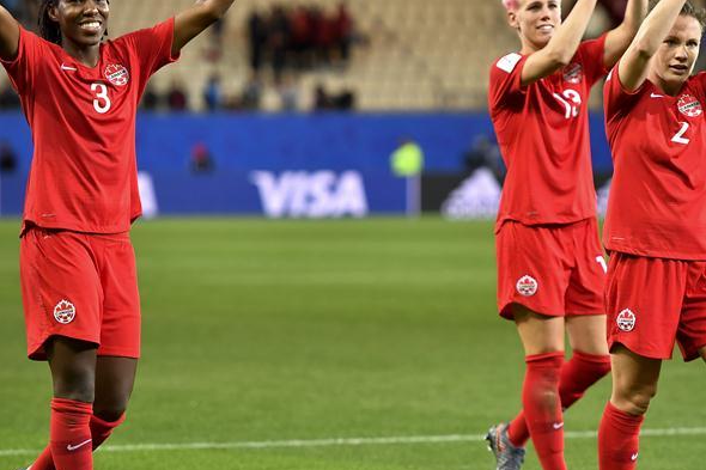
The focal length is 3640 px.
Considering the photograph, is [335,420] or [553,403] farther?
[335,420]

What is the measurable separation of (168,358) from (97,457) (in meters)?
9.58

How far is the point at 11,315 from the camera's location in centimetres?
3597

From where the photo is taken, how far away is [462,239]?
202ft

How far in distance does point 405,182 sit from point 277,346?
48.3 metres

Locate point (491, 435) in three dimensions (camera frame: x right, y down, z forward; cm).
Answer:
(66, 97, 1750)

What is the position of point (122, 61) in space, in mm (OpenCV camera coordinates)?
(-876, -660, 13842)

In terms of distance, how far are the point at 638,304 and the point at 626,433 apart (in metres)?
0.57

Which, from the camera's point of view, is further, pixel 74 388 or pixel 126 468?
pixel 126 468

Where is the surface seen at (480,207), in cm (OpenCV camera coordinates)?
(274, -59, 7829)

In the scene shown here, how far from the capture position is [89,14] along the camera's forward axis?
13655 millimetres

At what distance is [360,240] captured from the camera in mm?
60908

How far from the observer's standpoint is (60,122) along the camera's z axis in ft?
44.3

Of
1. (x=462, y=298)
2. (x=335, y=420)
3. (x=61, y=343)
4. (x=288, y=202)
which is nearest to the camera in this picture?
(x=61, y=343)

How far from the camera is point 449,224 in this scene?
72.8 metres

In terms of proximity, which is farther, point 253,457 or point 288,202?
point 288,202

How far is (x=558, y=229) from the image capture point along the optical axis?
54.9ft

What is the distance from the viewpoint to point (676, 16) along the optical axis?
13.7 m

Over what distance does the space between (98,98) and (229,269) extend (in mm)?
34640

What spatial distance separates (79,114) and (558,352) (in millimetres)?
3842

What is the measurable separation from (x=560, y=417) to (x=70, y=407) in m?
3.79

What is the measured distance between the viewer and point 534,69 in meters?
15.3

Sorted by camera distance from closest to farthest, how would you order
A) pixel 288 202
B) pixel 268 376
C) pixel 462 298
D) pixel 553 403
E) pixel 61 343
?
pixel 61 343
pixel 553 403
pixel 268 376
pixel 462 298
pixel 288 202
